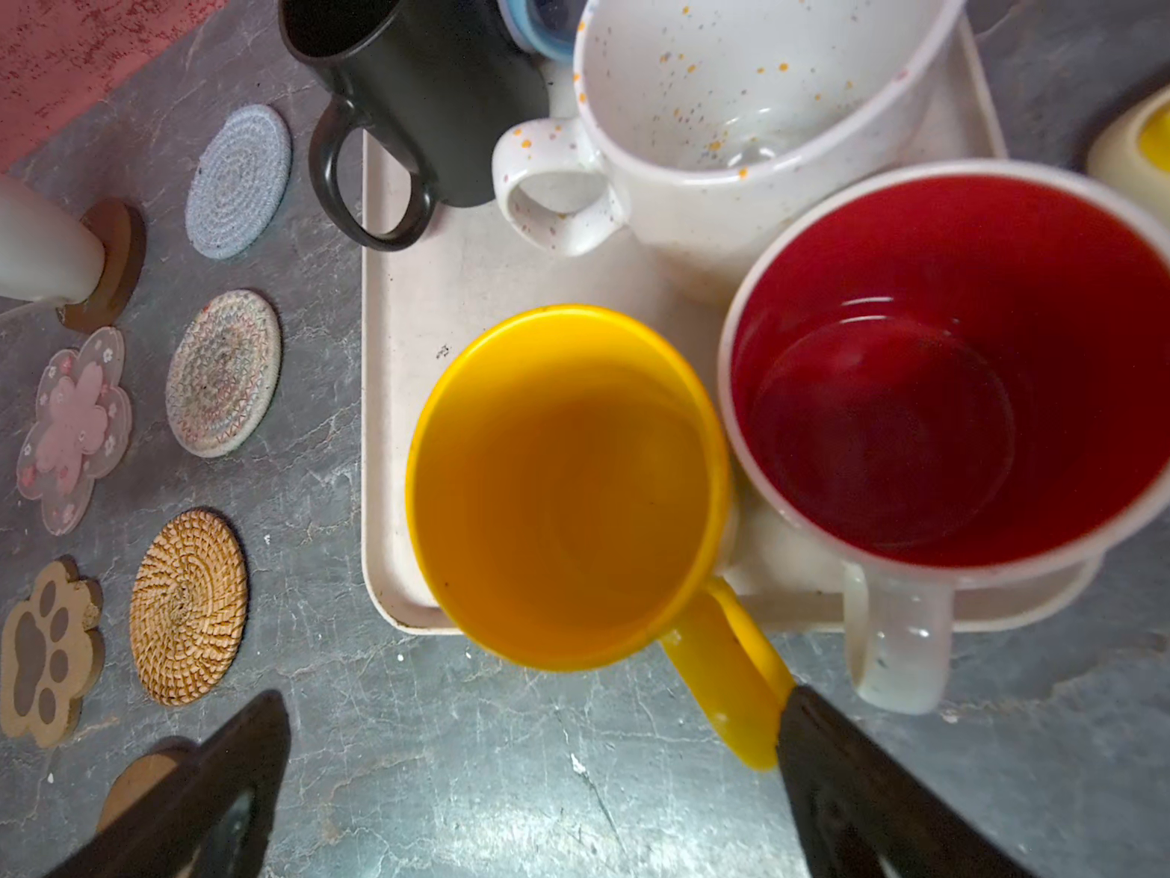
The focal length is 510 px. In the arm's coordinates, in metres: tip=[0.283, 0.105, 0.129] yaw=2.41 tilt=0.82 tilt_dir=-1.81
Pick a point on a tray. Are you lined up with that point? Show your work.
Tray: pixel (438, 291)
Going straight down, the gripper lands at: (655, 638)
Gap right in the image ≈ -0.103 m
Gap up in the image ≈ 0.159 m
Image right, in the arm's axes = (cos(yaw), sin(yaw)) = (cos(2.41), sin(2.41)) = (-0.744, 0.668)
Image up, in the arm's axes = (-sin(yaw), cos(yaw)) = (-0.668, -0.744)
Move = gap right * image right + gap up * image up = -0.103 * (-0.744, 0.668) + 0.159 * (-0.668, -0.744) = (-0.030, -0.187) m
Target = tip + move = (0.283, 0.105) + (-0.030, -0.187) = (0.253, -0.082) m
Length of the move = sqrt((-0.030)^2 + (-0.187)^2) = 0.189 m
Lined up (within 0.02 m)? 0.189 >= 0.02, so no
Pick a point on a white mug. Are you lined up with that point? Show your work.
White mug: pixel (742, 107)
Going straight down, the gripper lands at: (655, 638)
Gap right in the image ≈ 0.050 m
Gap up in the image ≈ 0.191 m
Image right, in the arm's axes = (cos(yaw), sin(yaw)) = (cos(2.41), sin(2.41)) = (-0.744, 0.668)
Image up, in the arm's axes = (-sin(yaw), cos(yaw)) = (-0.668, -0.744)
Move = gap right * image right + gap up * image up = 0.050 * (-0.744, 0.668) + 0.191 * (-0.668, -0.744) = (-0.165, -0.109) m
Target = tip + move = (0.283, 0.105) + (-0.165, -0.109) = (0.118, -0.004) m
Length of the move = sqrt((-0.165)^2 + (-0.109)^2) = 0.198 m
Lined up (within 0.02 m)? 0.198 >= 0.02, so no
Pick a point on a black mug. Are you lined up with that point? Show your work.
Black mug: pixel (428, 79)
Going straight down, the gripper lands at: (655, 638)
Gap right in the image ≈ -0.058 m
Gap up in the image ≈ 0.198 m
Image right, in the arm's axes = (cos(yaw), sin(yaw)) = (cos(2.41), sin(2.41)) = (-0.744, 0.668)
Image up, in the arm's axes = (-sin(yaw), cos(yaw)) = (-0.668, -0.744)
Move = gap right * image right + gap up * image up = -0.058 * (-0.744, 0.668) + 0.198 * (-0.668, -0.744) = (-0.089, -0.186) m
Target = tip + move = (0.283, 0.105) + (-0.089, -0.186) = (0.194, -0.081) m
Length of the move = sqrt((-0.089)^2 + (-0.186)^2) = 0.206 m
Lined up (within 0.02 m)? 0.206 >= 0.02, so no
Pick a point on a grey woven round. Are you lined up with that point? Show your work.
Grey woven round: pixel (239, 181)
Going straight down, the gripper lands at: (655, 638)
Gap right in the image ≈ -0.272 m
Gap up in the image ≈ 0.273 m
Image right, in the arm's axes = (cos(yaw), sin(yaw)) = (cos(2.41), sin(2.41)) = (-0.744, 0.668)
Image up, in the arm's axes = (-sin(yaw), cos(yaw)) = (-0.668, -0.744)
Move = gap right * image right + gap up * image up = -0.272 * (-0.744, 0.668) + 0.273 * (-0.668, -0.744) = (0.020, -0.385) m
Target = tip + move = (0.283, 0.105) + (0.020, -0.385) = (0.303, -0.280) m
Length of the move = sqrt(0.020^2 + (-0.385)^2) = 0.386 m
Lined up (within 0.02 m)? 0.386 >= 0.02, so no
